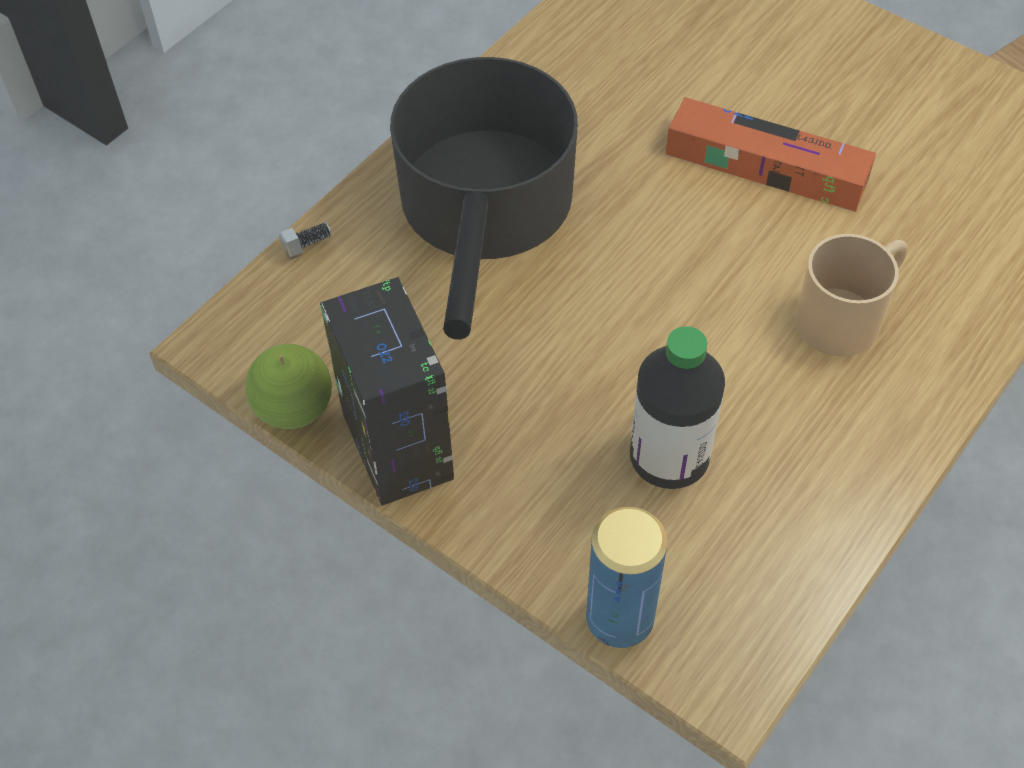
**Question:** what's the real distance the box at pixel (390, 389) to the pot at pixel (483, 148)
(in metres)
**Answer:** 0.42 metres

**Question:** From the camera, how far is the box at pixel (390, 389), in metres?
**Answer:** 1.02 metres

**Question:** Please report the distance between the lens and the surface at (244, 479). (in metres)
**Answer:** 2.20 metres

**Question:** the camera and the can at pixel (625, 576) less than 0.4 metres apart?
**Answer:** nope

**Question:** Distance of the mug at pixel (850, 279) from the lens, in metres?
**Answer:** 1.25 metres

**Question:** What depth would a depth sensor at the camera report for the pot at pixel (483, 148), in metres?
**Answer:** 1.37 metres

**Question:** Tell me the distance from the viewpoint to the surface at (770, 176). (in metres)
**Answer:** 1.33 metres

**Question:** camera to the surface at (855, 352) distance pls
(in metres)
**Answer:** 1.22 metres

